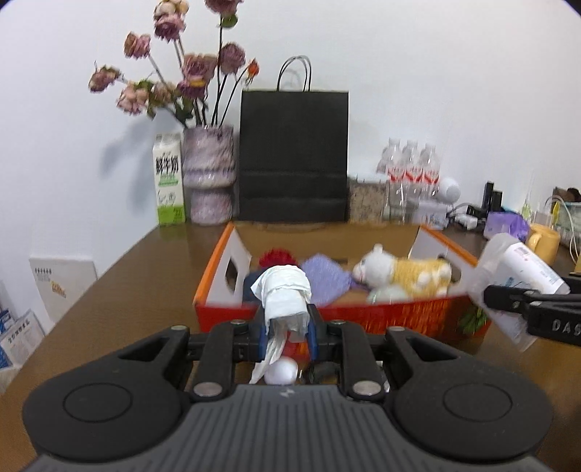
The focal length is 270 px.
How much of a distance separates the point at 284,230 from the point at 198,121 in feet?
1.16

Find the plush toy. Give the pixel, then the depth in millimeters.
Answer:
(403, 274), 313 millimeters

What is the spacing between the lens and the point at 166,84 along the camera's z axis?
533 mm

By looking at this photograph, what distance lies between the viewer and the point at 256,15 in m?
0.58

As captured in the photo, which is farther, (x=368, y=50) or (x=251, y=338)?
(x=368, y=50)

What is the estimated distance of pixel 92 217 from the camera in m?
0.75

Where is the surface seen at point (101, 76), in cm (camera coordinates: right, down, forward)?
(-43.3, -37.2, 43.2)

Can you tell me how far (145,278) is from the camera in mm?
398

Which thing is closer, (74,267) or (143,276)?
(143,276)

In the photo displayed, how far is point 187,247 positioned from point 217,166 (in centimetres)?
21.1

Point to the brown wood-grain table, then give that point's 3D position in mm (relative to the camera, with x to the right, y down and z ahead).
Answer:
[127, 291], at (-250, 83, 357)

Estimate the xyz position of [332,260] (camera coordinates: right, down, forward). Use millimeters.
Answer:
(72, 41, 462)

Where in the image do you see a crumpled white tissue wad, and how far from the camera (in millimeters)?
(285, 292), 135 millimeters

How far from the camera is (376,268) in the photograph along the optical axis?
352 mm

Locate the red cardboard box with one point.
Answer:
(400, 320)

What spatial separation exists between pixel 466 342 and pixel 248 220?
0.54m

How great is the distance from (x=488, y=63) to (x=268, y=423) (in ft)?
3.71

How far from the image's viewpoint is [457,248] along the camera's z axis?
343 mm

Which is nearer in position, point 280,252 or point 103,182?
point 280,252

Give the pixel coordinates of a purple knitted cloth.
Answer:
(327,278)

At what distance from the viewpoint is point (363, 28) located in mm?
603

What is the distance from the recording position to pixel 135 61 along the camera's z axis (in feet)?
1.96
